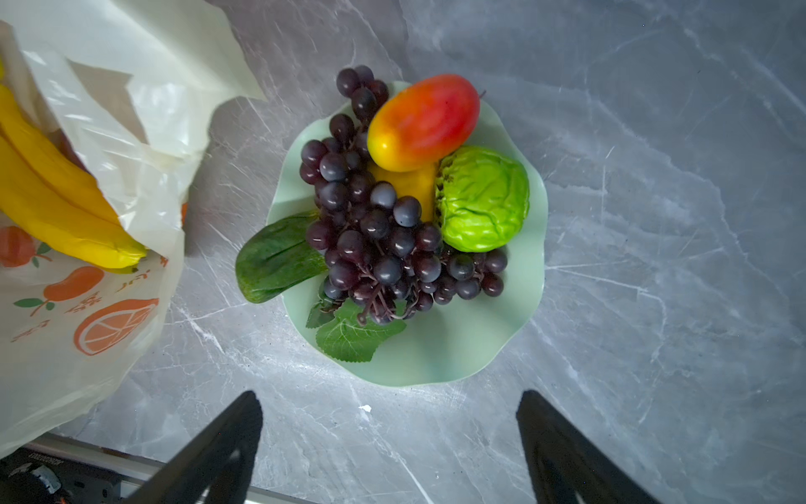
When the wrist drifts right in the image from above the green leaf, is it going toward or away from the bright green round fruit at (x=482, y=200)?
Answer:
Toward
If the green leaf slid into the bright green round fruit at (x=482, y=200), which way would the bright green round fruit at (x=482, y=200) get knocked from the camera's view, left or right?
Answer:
Right
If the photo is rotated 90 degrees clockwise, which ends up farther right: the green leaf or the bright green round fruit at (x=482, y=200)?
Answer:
The bright green round fruit
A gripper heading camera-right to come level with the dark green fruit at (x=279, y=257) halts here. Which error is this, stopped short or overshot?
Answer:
Overshot
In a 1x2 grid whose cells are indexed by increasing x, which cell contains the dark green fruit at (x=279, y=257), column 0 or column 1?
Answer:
Column 0
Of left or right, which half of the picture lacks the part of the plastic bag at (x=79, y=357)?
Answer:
Right
